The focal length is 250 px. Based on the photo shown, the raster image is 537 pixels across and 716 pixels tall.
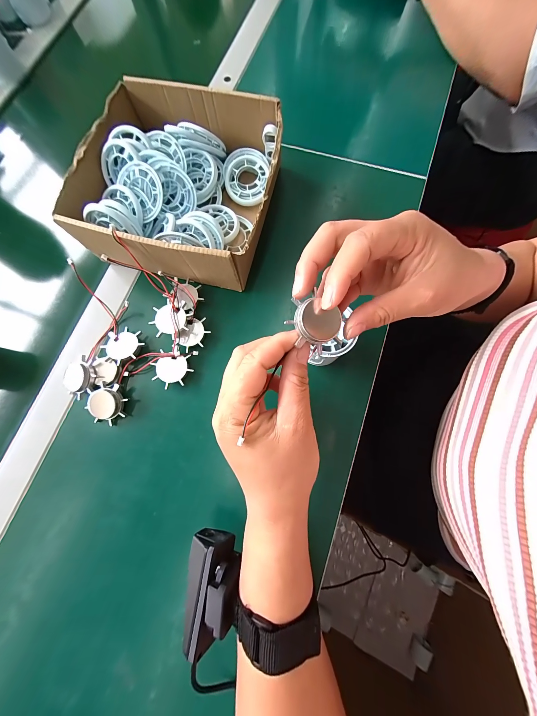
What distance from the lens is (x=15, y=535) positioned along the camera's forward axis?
243mm

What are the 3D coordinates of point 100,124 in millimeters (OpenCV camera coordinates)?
(-184, -257, 270)

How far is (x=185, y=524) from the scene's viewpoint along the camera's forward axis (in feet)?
0.788

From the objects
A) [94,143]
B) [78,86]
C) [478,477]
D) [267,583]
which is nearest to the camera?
[267,583]

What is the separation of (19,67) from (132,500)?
66.6 centimetres

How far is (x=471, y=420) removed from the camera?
0.671 ft

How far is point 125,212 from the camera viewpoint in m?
0.263

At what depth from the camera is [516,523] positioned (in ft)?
0.489

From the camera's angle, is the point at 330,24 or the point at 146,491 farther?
the point at 330,24

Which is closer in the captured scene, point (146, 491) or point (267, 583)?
point (267, 583)

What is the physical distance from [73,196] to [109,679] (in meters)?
0.446

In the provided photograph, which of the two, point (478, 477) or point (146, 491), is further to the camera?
point (146, 491)

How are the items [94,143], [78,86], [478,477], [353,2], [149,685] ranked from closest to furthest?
1. [478,477]
2. [149,685]
3. [94,143]
4. [353,2]
5. [78,86]

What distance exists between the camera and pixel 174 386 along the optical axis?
26.0 cm

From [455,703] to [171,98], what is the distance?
4.726ft

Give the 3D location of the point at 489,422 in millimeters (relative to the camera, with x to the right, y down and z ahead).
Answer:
(171, 50, 190)

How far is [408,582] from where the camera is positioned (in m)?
0.790

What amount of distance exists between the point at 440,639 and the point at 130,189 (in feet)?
4.531

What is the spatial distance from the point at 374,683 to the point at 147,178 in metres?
1.253

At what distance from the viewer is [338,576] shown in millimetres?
823

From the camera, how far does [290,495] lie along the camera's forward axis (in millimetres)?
154

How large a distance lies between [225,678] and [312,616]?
128mm

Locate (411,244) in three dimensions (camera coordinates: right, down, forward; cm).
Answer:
(9.3, -7.4, 16.0)
